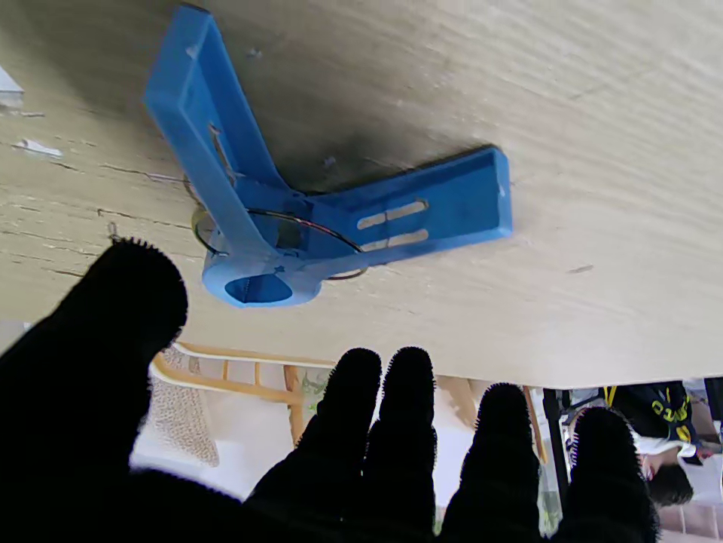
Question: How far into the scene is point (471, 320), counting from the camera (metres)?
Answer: 0.295 metres

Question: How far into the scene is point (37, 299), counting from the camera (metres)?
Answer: 0.311 metres

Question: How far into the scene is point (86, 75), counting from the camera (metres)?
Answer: 0.107 metres

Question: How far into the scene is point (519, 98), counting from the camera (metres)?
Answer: 0.108 metres

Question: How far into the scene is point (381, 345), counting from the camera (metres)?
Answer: 0.386 metres

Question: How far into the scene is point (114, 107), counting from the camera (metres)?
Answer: 0.118 metres

